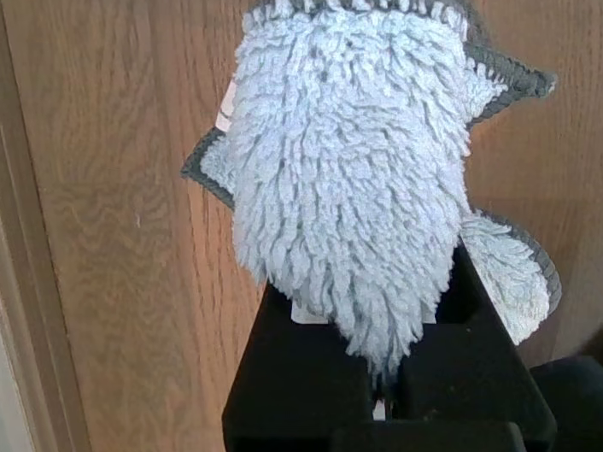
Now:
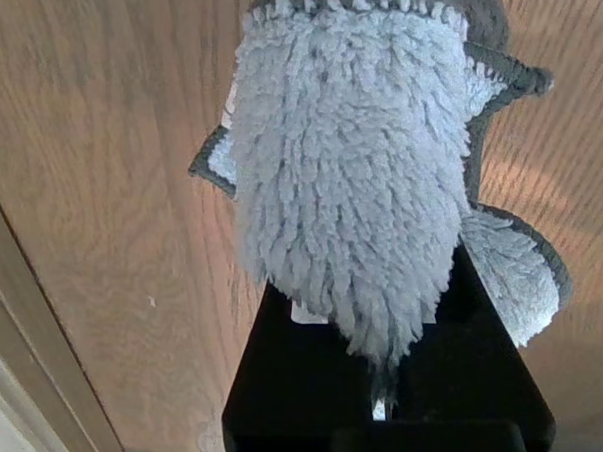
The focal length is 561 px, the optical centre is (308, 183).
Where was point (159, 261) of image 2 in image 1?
[145, 168]
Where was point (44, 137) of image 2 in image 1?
[69, 45]
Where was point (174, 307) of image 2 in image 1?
[156, 225]
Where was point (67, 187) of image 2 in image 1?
[80, 95]
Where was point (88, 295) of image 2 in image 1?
[83, 224]
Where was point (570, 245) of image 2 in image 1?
hidden
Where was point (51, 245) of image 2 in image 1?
[59, 165]
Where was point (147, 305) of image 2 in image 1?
[133, 228]
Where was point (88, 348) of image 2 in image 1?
[76, 305]
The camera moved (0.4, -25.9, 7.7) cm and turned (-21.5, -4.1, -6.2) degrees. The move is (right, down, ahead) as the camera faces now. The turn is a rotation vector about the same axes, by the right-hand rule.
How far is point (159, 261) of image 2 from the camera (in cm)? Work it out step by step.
Same point in image 1: (145, 168)
Lens distortion: small
Corrected for the turn = (145, 168) rotated by (21.5, 4.1, 6.2) degrees = (190, -70)
Disparity in y = -70 - 261 = -331 px
Pixels from centre = -70 - 183 = -253 px
Depth = (focal length * move down - pixels from centre * move ahead) / disparity = (561 * (-25.9) - (-253) * 7.7) / (-331) = (-14529.9 - (-1948.1)) / (-331) = -12581.8 / (-331) = 38.0 cm
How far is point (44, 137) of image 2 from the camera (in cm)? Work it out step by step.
Same point in image 1: (69, 45)
Lens distortion: small
Corrected for the turn = (69, 45) rotated by (21.5, 4.1, 6.2) degrees = (105, -235)
Disparity in y = -235 - 137 = -372 px
Pixels from centre = -235 - 183 = -418 px
Depth = (focal length * move down - pixels from centre * move ahead) / disparity = (561 * (-25.9) - (-418) * 7.7) / (-372) = (-14529.9 - (-3218.6)) / (-372) = -11311.3 / (-372) = 30.4 cm
